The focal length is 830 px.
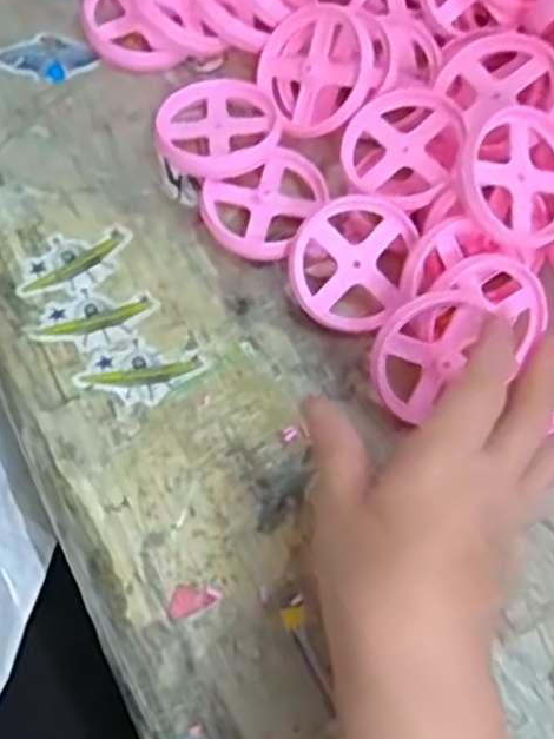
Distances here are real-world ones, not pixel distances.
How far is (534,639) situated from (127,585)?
0.599ft

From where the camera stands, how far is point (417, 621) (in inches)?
10.22

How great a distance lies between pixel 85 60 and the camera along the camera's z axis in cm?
46.7

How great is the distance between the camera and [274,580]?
14.25 inches

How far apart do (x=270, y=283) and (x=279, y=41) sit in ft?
0.457

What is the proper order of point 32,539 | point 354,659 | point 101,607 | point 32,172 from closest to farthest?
point 354,659, point 101,607, point 32,539, point 32,172

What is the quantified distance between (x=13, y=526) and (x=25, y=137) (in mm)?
204

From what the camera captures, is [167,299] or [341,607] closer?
[341,607]

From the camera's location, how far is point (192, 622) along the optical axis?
35.2 cm

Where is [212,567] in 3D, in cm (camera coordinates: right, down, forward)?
(-2.9, 8.8, 36.3)

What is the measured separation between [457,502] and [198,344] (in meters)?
0.170

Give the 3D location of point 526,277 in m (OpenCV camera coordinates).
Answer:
(0.118, -0.043, 0.406)

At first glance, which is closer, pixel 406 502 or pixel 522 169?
pixel 406 502

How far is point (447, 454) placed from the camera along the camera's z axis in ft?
0.957

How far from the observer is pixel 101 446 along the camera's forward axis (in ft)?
1.239

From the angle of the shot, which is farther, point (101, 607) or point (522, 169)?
point (522, 169)

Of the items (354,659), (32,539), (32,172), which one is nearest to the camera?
(354,659)

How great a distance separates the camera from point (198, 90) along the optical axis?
0.458 m

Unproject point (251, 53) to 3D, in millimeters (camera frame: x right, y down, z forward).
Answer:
(-15, -174, 474)

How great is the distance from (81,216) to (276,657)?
23.6 cm

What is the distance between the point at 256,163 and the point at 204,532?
193 mm

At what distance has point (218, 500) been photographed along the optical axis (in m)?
0.375

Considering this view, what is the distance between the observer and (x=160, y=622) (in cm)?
35.0
